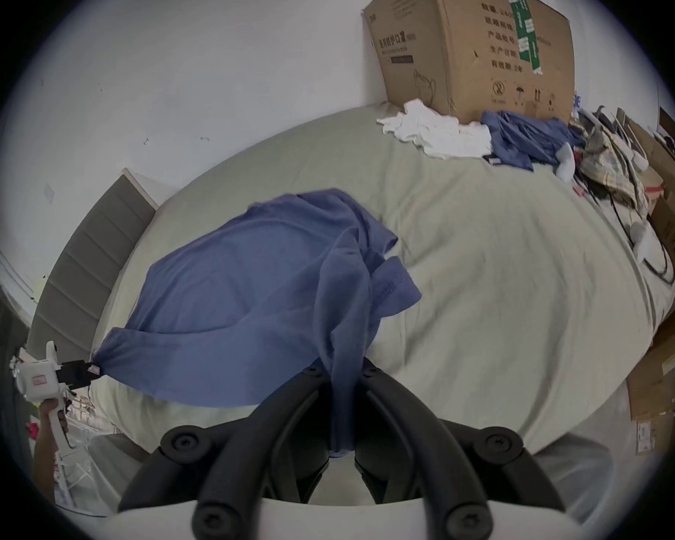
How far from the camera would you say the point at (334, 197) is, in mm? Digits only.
328
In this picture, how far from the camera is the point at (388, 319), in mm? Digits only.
215
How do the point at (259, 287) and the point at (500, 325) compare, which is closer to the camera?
point at (500, 325)
